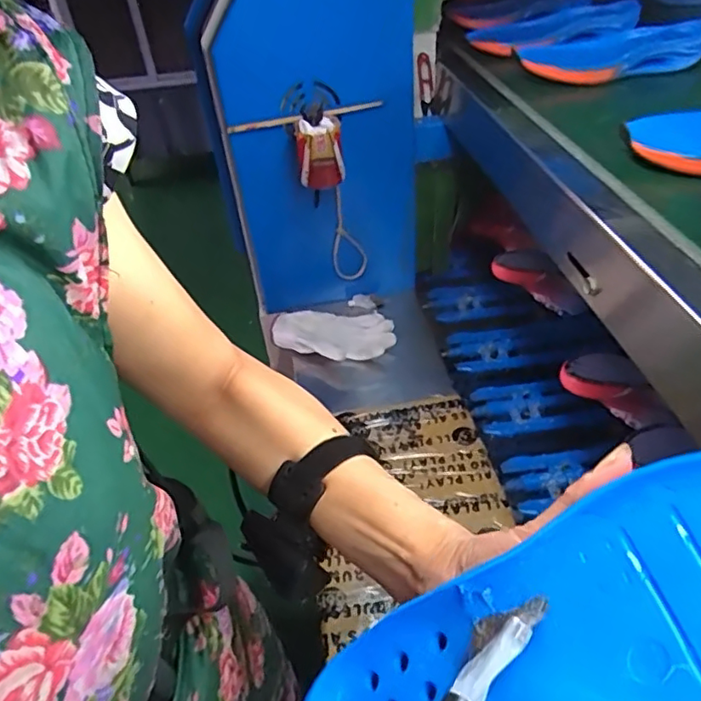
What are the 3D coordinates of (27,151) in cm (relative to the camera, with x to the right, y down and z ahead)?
(-12.0, -7.4, 21.8)

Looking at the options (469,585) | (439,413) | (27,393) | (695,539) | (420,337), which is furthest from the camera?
(420,337)

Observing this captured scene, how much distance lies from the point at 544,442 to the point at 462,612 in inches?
23.86

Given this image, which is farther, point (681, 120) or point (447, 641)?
point (681, 120)

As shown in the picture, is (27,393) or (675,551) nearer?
(27,393)

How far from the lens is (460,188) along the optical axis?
102.3 centimetres

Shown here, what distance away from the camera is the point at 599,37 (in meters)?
0.827

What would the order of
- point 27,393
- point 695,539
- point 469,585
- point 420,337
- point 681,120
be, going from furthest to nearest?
point 420,337, point 681,120, point 469,585, point 695,539, point 27,393

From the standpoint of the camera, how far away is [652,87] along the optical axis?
2.531 feet

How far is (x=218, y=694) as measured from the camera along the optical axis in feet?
1.239

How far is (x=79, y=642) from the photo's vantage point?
0.728ft

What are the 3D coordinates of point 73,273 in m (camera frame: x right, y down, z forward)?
(-0.116, -0.032, 0.245)

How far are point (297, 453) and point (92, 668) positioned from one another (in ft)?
0.577

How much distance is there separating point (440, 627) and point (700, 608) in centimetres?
11.2

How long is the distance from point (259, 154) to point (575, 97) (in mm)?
454

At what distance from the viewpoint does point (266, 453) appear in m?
0.393

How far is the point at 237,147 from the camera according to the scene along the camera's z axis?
895mm

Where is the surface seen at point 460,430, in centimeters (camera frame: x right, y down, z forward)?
(15.2, 11.0, 81.1)

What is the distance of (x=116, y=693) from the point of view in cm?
25.3

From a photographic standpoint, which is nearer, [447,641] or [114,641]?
[114,641]

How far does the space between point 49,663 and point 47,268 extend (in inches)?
5.87

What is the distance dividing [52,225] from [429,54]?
2.528 ft

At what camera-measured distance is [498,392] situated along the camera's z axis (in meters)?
0.908
